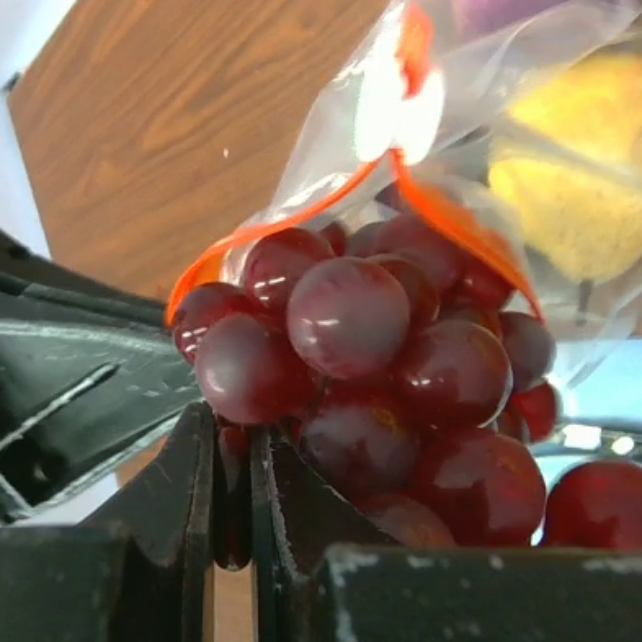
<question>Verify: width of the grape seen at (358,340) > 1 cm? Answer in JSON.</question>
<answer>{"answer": true}</answer>
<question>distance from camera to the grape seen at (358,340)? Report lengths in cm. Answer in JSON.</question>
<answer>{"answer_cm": 11.2}</answer>
